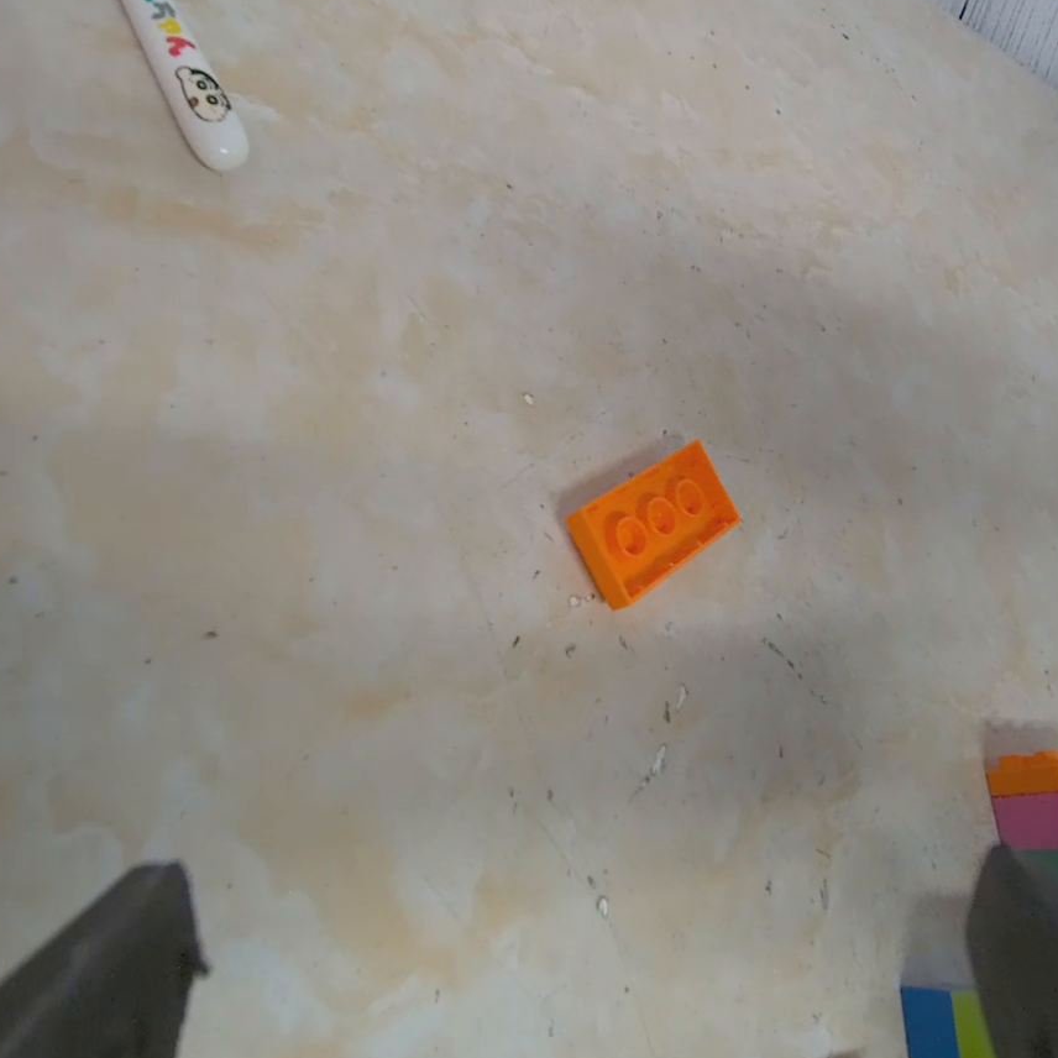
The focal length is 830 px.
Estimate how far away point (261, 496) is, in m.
0.213
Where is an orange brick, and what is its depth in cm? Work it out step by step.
Pixel: (664, 516)
Edge pixels: (628, 482), (679, 566)
Apparent size = √((679 − 628)² + (566 − 482)²) = 98 px
Actual size ≈ 3.1 cm
Distance from the camera = focal length × actual size ÷ apparent size = 830 × 3.1 ÷ 98 = 26.3 cm
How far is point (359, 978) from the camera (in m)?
0.187
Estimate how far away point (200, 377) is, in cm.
21.5
